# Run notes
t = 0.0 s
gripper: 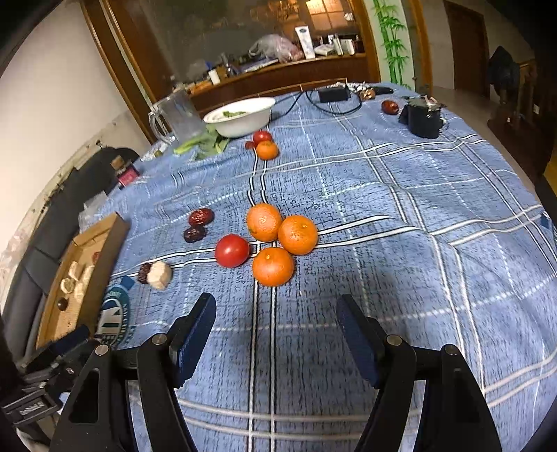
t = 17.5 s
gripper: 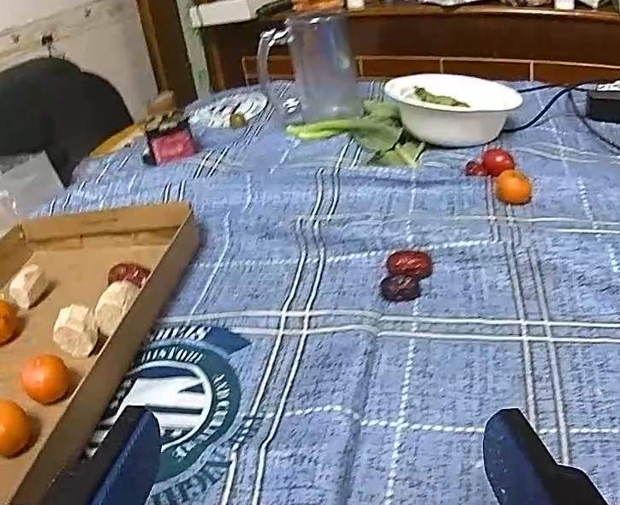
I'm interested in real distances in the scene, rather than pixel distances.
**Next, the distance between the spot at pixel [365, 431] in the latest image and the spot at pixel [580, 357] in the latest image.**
13.4 centimeters

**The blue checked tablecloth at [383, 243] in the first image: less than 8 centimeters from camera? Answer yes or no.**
no

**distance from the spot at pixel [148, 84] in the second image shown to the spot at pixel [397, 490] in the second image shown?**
185.3 centimeters

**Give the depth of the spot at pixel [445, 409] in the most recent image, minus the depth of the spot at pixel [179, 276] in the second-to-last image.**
4.8 centimeters

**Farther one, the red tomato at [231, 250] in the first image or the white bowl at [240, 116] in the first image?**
the white bowl

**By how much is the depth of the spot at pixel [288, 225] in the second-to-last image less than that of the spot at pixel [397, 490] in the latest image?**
4.8 centimeters

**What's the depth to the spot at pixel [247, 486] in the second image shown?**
23.8 centimeters

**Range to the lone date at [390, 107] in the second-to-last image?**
30.4 centimeters

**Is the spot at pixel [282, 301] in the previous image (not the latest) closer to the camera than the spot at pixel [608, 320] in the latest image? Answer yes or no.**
yes

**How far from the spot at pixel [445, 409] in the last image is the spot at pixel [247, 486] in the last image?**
10.9 centimeters

